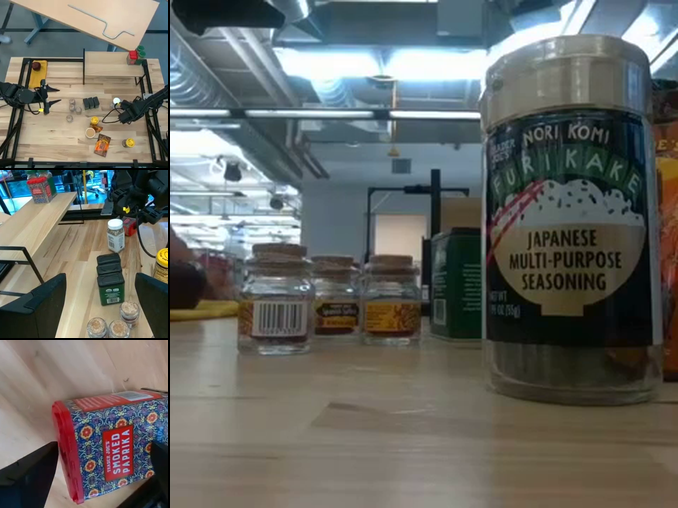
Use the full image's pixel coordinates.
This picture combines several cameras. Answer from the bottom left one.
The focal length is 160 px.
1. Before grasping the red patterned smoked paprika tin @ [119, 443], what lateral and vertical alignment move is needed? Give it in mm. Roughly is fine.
6mm to the right and 10mm up
